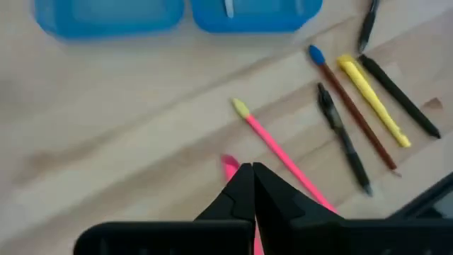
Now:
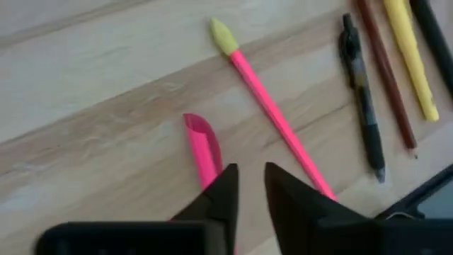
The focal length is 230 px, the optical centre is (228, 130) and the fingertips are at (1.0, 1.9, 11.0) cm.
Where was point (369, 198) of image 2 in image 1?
[365, 210]
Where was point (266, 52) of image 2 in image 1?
[269, 112]
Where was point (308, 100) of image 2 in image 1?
[301, 139]
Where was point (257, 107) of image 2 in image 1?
[267, 147]
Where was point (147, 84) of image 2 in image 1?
[197, 139]
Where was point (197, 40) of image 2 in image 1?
[225, 111]
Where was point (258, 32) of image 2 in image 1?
[262, 101]
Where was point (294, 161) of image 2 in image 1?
[297, 182]
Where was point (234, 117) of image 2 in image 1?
[252, 155]
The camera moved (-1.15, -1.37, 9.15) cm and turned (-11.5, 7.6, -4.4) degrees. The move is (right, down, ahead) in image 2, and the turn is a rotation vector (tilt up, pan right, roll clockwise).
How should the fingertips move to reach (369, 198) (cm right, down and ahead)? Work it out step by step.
Match in image 1: (365, 210)
Lens distortion: small
With the camera's turn undone = (365, 210) rotated by (11.5, -7.6, 4.4) degrees = (317, 166)
Shift in x = 317 - 369 = -52 px
Pixels from centre = 317 - 228 = 89 px
Depth = (focal length × move right - pixels from centre × move ahead) / shift = (230 × (-1.15) - 89 × 9.15) / (-52) = (-264.5 - 814.35) / (-52) = -1078.85 / (-52) = 20.7 cm
Right of the camera ≈ 12.9 cm
Down from the camera ≈ 6.3 cm
Offset = (right, down, depth) - fingertips = (12.9, 6.3, 20.7) - (1.0, 1.9, 11.0) = (11.9, 4.4, 9.7) cm
Is that point where the fingertips would close? no
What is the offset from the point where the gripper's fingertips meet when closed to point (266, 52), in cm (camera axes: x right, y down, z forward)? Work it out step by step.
Match in image 1: (269, 112)
Lens distortion: small
With the camera's turn undone = (269, 112) rotated by (11.5, -7.6, 4.4) degrees = (242, 67)
Shift in x = 242 - 266 = -24 px
Pixels from centre = 242 - 228 = 14 px
Depth = (focal length × move right - pixels from centre × move ahead) / shift = (230 × (-1.15) - 14 × 9.15) / (-24) = (-264.5 - 128.1) / (-24) = -392.6 / (-24) = 16.4 cm
Right of the camera = (x - centre x) × depth / focal length = (266 - 228) × 16.4 / 230 = 2.7 cm
Down from the camera = (y - centre y) × depth / focal length = (52 - 130) × 16.4 / 230 = -5.6 cm
Offset = (right, down, depth) - fingertips = (2.7, -5.6, 16.4) - (1.0, 1.9, 11.0) = (1.7, -7.5, 5.4) cm
Is that point where the fingertips would close? no
